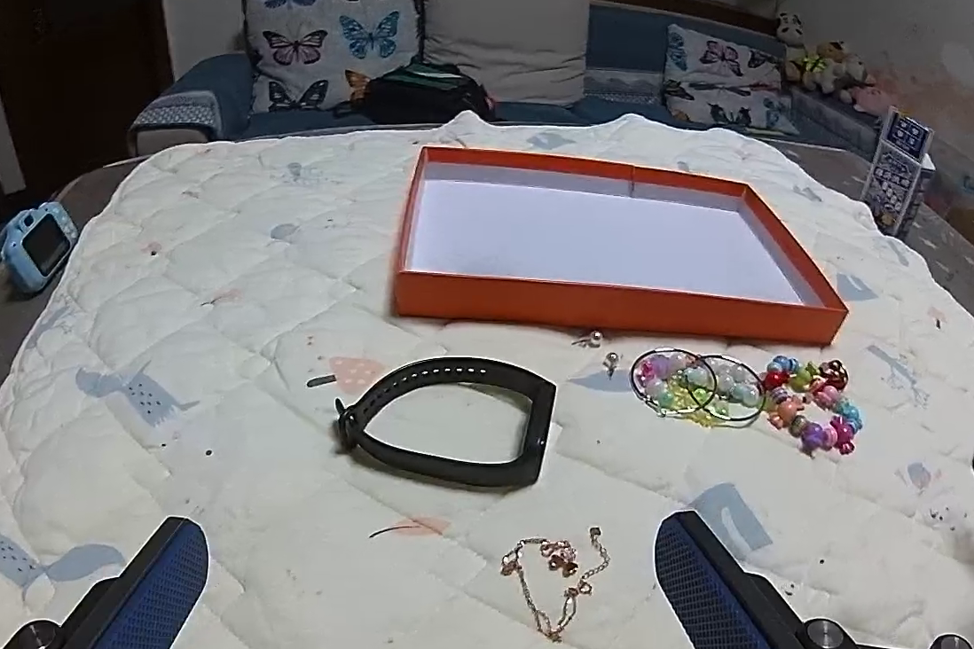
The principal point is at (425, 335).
Could you estimate the x, y, z coordinates of the black wristband relative to the camera? I'd like them in centimetres, and the axes are x right, y down, z forward. -> (0.0, 0.7, 26.9)
